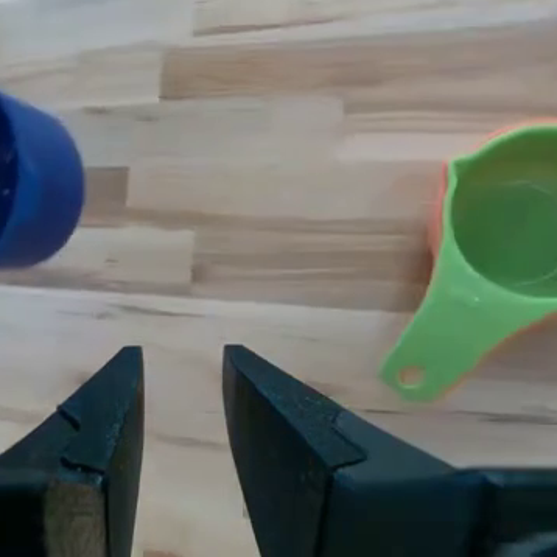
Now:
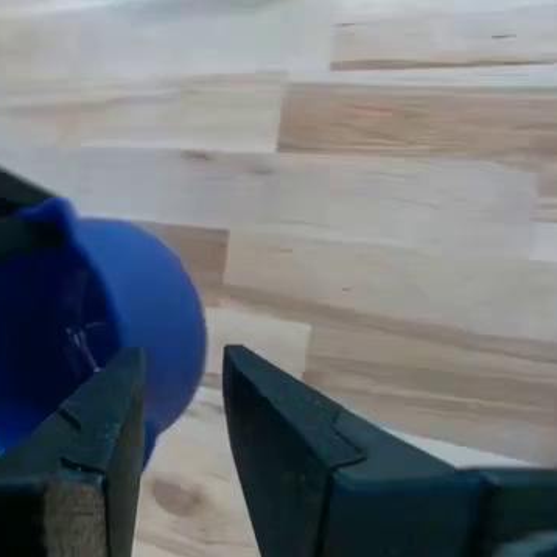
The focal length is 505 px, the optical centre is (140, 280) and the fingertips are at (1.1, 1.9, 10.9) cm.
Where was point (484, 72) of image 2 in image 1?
[299, 29]
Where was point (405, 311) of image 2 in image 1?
[261, 211]
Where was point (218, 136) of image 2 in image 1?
[114, 93]
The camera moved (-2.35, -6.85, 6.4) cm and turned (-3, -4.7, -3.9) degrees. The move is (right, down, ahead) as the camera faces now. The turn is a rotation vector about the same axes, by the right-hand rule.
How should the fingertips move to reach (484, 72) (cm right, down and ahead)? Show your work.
In image 1: (299, 29)
Lens distortion: small
Corrected for the turn = (299, 29) rotated by (3, 4.7, 3.9) degrees = (370, 0)
Parallax in x = 370 - 484 = -114 px
Pixels from centre = 370 - 140 = 230 px
Depth = (focal length × move right - pixels from centre × move ahead) / parallax = (505 × (-2.35) - 230 × 6.4) / (-114) = (-1186.75 - 1472) / (-114) = -2658.75 / (-114) = 23.3 cm
Right of the camera ≈ 16.1 cm
Down from the camera ≈ -9.7 cm
From the fingertips = (right, down, depth) - fingertips = (16.1, -9.7, 23.3) - (1.1, 1.9, 10.9) = (15.0, -11.6, 12.4) cm
Is that point where the fingertips would close? no
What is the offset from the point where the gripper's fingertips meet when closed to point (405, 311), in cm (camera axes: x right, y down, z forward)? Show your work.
In image 1: (261, 211)
Lens distortion: small
Corrected for the turn = (261, 211) rotated by (3, 4.7, 3.9) degrees = (312, 192)
Parallax in y = 192 - 311 = -119 px
Pixels from centre = 192 - 280 = -88 px
Depth = (focal length × move down - pixels from centre × move ahead) / parallax = (505 × (-6.85) - (-88) × 6.4) / (-119) = (-3459.25 - (-563.2)) / (-119) = -2896.05 / (-119) = 24.3 cm
Right of the camera = (x - centre x) × depth / focal length = (405 - 140) × 24.3 / 505 = 12.8 cm
Down from the camera = (y - centre y) × depth / focal length = (311 - 280) × 24.3 / 505 = 1.5 cm
From the fingertips = (right, down, depth) - fingertips = (12.8, 1.5, 24.3) - (1.1, 1.9, 10.9) = (11.7, -0.4, 13.4) cm
Is that point where the fingertips would close? no
